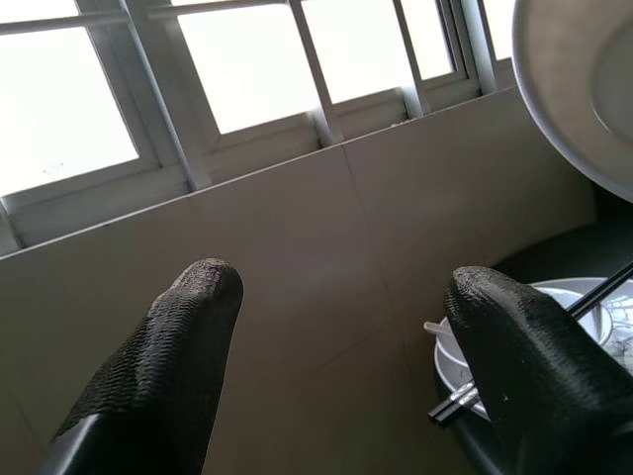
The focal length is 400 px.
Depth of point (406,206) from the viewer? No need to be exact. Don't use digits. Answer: Five hundred thirty-nine millimetres.
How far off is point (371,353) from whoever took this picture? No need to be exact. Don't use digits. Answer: Five hundred twelve millimetres.
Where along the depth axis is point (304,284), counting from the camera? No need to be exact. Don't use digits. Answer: Four hundred sixty-one millimetres.
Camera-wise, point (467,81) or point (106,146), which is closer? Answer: Point (106,146).
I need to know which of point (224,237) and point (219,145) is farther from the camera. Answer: Point (219,145).
